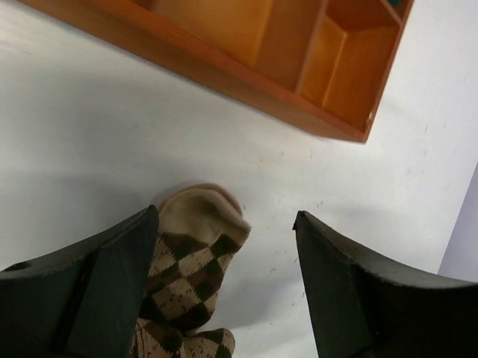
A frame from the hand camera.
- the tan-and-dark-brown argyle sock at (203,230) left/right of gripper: left
